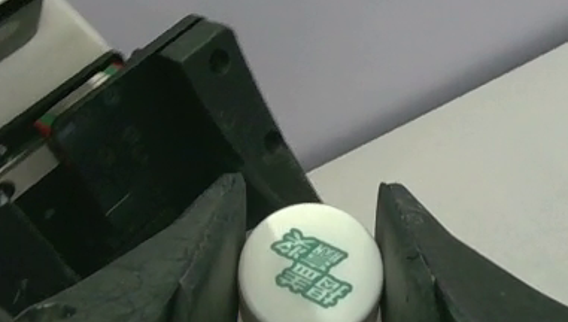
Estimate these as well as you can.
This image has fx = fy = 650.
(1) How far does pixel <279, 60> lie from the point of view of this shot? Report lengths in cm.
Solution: 68.4 cm
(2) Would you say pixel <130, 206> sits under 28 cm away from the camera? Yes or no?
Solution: yes
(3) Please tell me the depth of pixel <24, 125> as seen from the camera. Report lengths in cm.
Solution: 18.7 cm
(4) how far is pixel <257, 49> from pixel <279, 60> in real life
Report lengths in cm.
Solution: 3.3 cm
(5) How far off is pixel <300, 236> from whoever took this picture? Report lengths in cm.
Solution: 13.2 cm
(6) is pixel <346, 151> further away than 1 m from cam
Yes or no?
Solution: no
